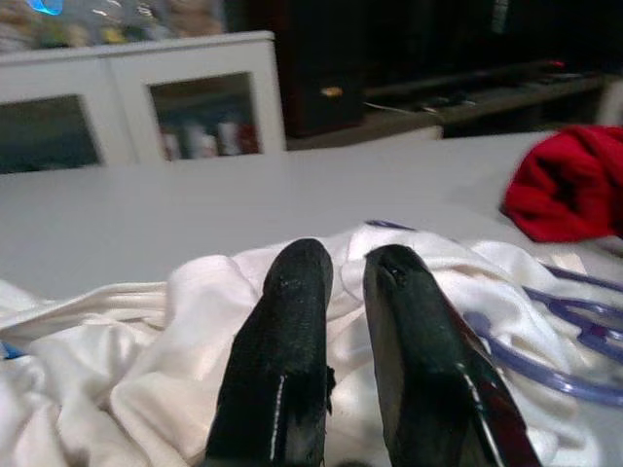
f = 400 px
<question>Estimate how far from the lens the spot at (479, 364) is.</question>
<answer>2.4 inches.</answer>
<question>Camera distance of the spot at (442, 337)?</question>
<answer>2.5 inches.</answer>
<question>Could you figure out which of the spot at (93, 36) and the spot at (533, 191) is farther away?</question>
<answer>The spot at (93, 36).</answer>
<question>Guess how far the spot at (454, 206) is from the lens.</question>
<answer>15.8 inches.</answer>
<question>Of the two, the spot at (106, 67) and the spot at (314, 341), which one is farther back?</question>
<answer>The spot at (106, 67).</answer>
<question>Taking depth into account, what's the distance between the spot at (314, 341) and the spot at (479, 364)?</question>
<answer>1.0 inches.</answer>
